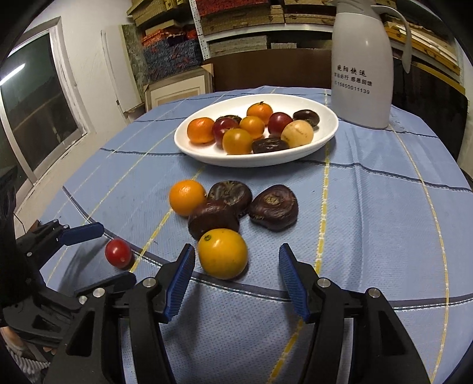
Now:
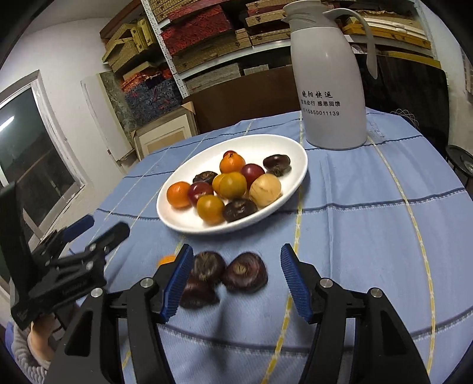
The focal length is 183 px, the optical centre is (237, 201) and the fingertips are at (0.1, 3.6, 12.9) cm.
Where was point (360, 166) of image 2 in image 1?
[381, 143]
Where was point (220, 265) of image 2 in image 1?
[247, 196]
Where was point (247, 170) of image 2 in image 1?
[277, 117]
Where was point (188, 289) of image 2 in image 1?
[212, 210]
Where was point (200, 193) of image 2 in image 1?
[227, 128]
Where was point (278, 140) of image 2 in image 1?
[308, 101]
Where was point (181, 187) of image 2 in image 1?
[205, 121]
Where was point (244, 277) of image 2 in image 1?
[276, 208]
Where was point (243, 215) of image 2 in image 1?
[276, 148]
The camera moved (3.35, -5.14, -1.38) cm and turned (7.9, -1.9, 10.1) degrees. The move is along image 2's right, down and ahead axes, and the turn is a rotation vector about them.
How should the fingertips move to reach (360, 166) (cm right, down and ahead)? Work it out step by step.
Match in image 1: (381, 143)
Lens distortion: too large to triangulate
Depth by eye ≈ 24.6 cm
Right of the camera ≈ 20.1 cm
Down from the camera ≈ -5.8 cm
From the fingertips = (right, down, depth) − fingertips = (20.1, -5.8, 24.6) − (0.1, 3.6, 12.9) = (20.0, -9.4, 11.7) cm
Is that point where the fingertips would close? no
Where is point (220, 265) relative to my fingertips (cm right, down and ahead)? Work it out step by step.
Match in image 1: (247, 196)
Lens distortion: too large to triangulate
Depth by eye ≈ 17.9 cm
Right of the camera ≈ -1.8 cm
Down from the camera ≈ 6.6 cm
From the fingertips = (right, down, depth) − fingertips = (-1.8, 6.6, 17.9) − (0.1, 3.6, 12.9) = (-1.9, 3.0, 5.0) cm
Is that point where the fingertips would close? no
